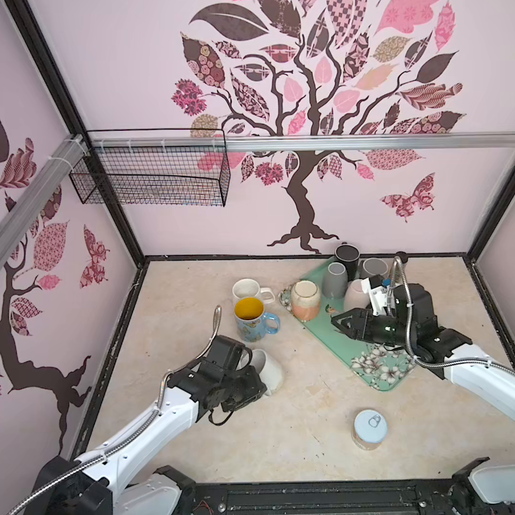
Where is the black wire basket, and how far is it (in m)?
(142, 161), 0.949 m
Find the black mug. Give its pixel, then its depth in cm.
(347, 253), 111.1 cm
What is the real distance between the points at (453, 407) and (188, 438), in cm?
67.4
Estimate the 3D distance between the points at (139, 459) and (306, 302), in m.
0.618
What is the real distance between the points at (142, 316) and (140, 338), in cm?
7.4
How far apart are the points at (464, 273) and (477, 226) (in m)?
0.172
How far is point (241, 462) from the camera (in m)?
0.812
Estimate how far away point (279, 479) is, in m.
0.792
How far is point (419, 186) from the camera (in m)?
1.097
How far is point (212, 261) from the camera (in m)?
1.229
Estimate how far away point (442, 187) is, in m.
1.106
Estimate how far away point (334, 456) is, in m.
0.825
